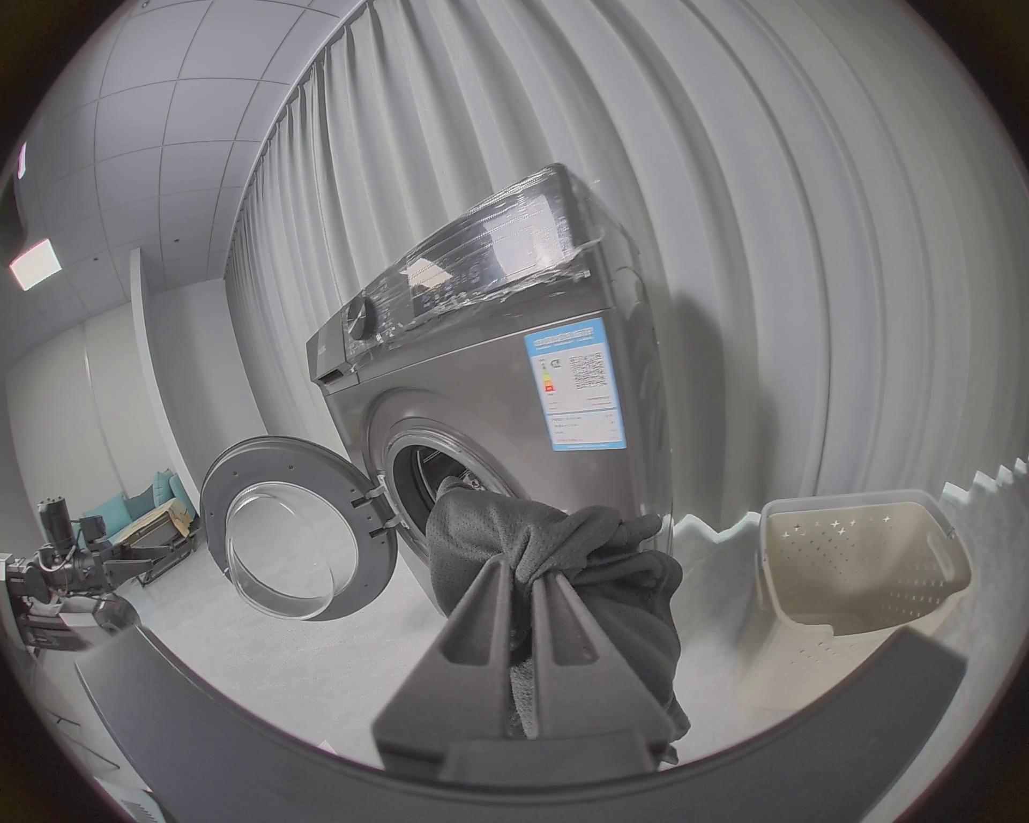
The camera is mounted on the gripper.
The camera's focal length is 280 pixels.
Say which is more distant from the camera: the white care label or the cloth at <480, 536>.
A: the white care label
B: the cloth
A
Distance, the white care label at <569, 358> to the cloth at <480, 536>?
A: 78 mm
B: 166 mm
B
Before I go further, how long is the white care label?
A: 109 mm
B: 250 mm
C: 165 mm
A
